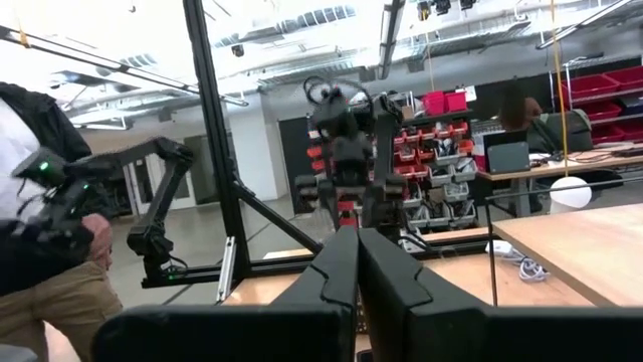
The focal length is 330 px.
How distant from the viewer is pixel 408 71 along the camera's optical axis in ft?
13.410

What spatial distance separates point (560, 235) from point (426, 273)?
359mm

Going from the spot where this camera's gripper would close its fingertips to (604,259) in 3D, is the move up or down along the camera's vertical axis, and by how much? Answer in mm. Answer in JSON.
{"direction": "down", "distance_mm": 48}

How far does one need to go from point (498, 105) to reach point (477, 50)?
2.504 ft

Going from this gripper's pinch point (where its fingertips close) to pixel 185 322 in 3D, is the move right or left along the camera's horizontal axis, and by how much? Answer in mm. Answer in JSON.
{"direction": "left", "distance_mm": 25}

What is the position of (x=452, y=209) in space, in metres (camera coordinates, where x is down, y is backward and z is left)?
(0.188, -2.265, -0.901)

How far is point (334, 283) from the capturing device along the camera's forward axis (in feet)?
0.217

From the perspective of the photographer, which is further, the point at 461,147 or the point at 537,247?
the point at 461,147

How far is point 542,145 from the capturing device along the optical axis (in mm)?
2654

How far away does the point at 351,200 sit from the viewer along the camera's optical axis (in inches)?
20.27

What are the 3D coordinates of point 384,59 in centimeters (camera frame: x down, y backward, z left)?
(-155.2, -409.9, -76.7)

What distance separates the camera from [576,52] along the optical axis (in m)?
3.668

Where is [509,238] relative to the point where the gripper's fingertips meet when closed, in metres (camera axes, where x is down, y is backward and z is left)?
(0.046, -0.260, -0.202)

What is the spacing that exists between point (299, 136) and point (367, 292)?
157.46 inches

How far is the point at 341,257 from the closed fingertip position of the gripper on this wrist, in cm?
3.1

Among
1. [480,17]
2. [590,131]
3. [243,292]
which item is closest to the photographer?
[243,292]

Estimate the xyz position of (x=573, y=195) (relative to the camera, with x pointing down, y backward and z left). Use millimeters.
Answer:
(22, -553, -429)

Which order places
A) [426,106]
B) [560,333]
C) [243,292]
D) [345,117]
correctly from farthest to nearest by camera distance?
[426,106]
[243,292]
[345,117]
[560,333]

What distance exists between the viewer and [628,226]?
33.6cm

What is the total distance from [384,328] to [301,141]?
3990 millimetres

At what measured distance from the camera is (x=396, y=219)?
72.1 cm

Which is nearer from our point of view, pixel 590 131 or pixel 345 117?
pixel 345 117

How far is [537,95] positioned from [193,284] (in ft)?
13.248

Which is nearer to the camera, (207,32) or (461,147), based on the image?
(207,32)

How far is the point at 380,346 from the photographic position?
7.7cm

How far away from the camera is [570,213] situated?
1.333ft

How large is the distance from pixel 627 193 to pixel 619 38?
2.209 metres
